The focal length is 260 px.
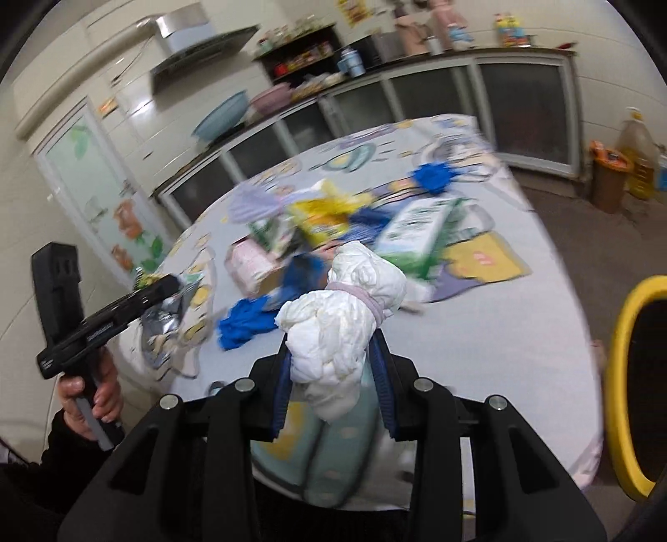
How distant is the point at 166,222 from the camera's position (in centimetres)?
189.4

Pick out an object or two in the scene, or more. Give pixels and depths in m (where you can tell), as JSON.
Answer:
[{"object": "range hood", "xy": [195, 45]}, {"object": "yellow-rimmed bin", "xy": [625, 375]}, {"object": "soft white wad", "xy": [342, 316], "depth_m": 0.105}]

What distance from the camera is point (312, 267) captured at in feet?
0.728

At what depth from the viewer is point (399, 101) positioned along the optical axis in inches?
49.48

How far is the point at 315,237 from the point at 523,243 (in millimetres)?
237

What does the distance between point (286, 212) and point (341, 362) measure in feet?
0.917

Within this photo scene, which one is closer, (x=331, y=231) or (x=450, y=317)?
(x=450, y=317)

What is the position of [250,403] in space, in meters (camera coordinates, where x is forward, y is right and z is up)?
(0.072, -0.027, -0.043)

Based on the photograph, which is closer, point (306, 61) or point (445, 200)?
point (445, 200)

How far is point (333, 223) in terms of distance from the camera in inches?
12.48

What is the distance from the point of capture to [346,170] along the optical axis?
0.532m

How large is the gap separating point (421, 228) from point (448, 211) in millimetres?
41

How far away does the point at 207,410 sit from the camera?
0.214 feet

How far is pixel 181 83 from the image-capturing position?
1.472m

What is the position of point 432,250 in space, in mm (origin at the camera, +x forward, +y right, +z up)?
(219, 89, 18)

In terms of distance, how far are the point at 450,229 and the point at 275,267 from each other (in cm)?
19.6

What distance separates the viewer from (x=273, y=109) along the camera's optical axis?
1697 mm

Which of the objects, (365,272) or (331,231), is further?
(331,231)
